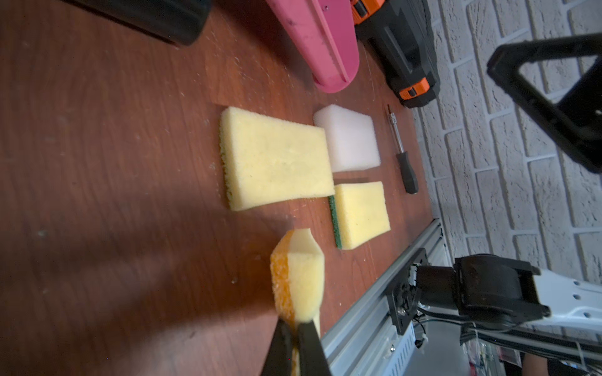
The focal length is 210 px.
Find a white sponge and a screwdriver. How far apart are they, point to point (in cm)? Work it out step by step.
White sponge: at (348, 126), depth: about 25.8 cm
Screwdriver: at (408, 176), depth: about 43.6 cm
Gap across the image: about 17.4 cm
Depth gap = 43.6 - 25.8 = 17.8 cm
Total distance = sqrt(gap across the image^2 + depth gap^2) = sqrt(17.4^2 + 17.8^2) = 24.9 cm
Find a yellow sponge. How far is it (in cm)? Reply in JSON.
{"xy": [274, 152], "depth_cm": 17.8}
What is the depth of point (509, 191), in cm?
50.6
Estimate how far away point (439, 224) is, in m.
0.602
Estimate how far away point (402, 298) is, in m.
0.329
